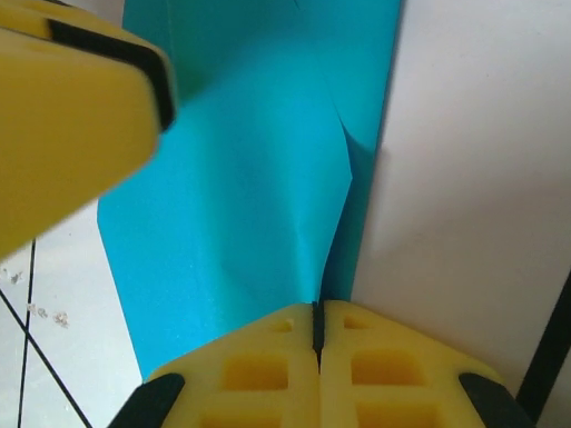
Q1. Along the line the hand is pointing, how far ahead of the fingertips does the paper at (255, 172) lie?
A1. 23 millimeters

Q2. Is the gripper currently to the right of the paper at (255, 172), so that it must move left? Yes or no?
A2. yes

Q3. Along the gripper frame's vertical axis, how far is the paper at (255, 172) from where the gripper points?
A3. up 25 millimeters

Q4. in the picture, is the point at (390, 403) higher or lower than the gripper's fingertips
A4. lower

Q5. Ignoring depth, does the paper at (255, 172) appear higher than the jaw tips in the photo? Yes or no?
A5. yes

